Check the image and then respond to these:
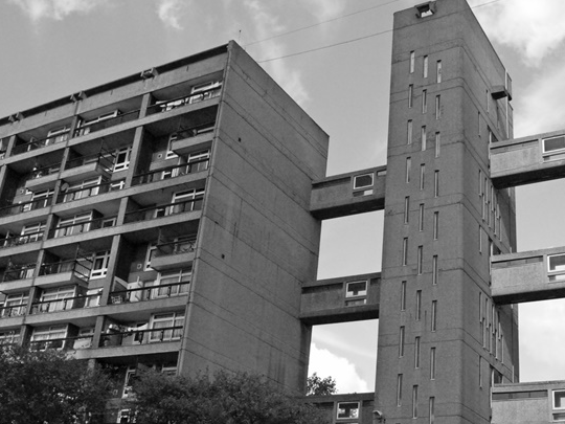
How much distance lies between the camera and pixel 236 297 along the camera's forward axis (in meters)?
43.1

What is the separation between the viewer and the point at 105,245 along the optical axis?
157ft

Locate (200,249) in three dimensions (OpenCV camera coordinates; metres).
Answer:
(-3.91, 1.80, 41.46)

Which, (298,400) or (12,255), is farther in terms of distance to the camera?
(12,255)

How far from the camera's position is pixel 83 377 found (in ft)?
110

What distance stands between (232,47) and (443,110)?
12069mm

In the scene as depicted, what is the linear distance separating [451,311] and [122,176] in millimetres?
21507

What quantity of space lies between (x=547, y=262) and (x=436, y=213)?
568 centimetres

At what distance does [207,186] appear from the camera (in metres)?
43.2

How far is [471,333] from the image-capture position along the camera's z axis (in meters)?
39.1

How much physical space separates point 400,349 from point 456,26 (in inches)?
697

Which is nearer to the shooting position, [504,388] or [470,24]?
[504,388]

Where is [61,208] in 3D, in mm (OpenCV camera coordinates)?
(-12495, -174, 49498)

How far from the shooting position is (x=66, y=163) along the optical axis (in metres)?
52.1

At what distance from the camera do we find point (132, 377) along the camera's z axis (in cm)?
3849

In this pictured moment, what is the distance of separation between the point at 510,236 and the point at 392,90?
1037cm

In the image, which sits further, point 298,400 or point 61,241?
point 61,241

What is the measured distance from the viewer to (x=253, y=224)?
1796 inches

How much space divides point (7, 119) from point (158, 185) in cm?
1733

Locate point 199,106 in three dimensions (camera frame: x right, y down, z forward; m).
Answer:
(-4.43, -5.65, 46.49)

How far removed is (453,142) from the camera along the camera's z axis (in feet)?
139
